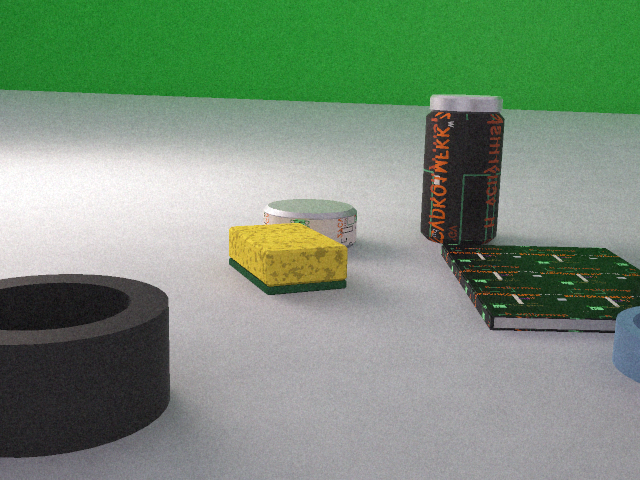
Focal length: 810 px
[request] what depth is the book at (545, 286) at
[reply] 57.3 cm.
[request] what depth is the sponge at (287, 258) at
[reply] 56.6 cm.
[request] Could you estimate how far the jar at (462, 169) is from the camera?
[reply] 72.5 cm.
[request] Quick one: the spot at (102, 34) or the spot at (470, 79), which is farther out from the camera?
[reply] The spot at (102, 34).
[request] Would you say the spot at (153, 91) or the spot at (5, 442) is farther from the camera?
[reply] The spot at (153, 91).
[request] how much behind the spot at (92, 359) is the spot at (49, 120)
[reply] 186.6 cm.
